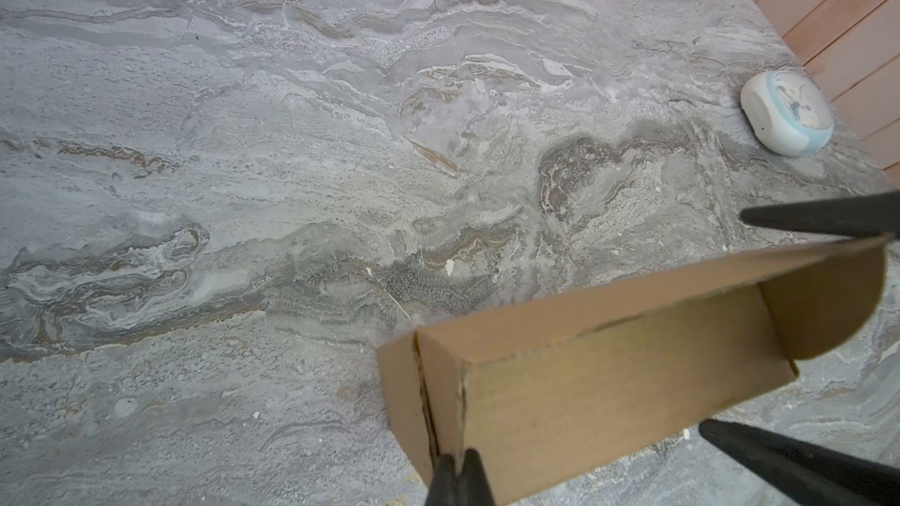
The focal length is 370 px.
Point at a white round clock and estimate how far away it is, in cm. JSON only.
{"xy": [784, 103], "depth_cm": 42.7}
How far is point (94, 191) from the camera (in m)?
0.251
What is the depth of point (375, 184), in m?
0.304
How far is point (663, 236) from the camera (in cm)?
36.2
